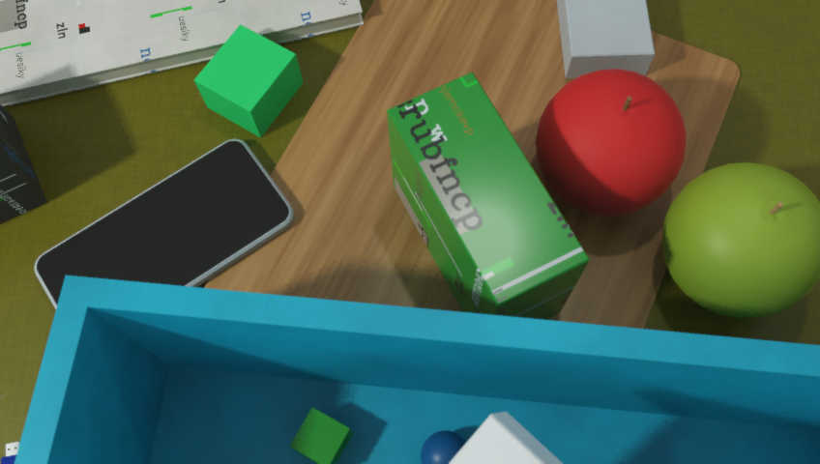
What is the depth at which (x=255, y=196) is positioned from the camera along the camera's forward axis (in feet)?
1.56

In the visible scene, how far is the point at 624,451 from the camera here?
0.42m

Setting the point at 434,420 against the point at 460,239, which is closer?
the point at 460,239

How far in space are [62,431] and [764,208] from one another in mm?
334

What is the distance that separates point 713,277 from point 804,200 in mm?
58

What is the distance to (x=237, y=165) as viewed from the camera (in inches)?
19.00

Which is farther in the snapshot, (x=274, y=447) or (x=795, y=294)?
(x=274, y=447)

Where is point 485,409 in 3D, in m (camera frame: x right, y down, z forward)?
(0.041, 0.096, 0.432)

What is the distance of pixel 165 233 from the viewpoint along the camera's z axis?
467 millimetres

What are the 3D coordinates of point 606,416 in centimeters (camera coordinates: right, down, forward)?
(10.5, 9.9, 43.0)

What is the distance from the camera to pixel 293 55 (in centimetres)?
48.4

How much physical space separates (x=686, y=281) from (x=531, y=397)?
101 millimetres

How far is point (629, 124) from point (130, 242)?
0.942ft

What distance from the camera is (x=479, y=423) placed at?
1.408 feet

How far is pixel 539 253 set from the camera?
370 mm

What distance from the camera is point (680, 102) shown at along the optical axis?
0.50 meters

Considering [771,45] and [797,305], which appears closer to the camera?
[797,305]
